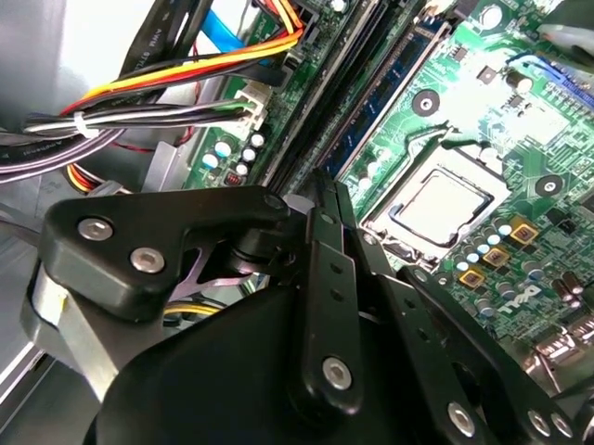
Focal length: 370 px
Would someone who claims the green board seen at (541, 139) lies left of the image centre be mistaken? Answer: Yes.
Suppose a robot must pull the green board seen at (541, 139), not push it, so it lines up with the image centre. Which side of the green board seen at (541, 139) should the gripper hold, left or right? Answer: Left.
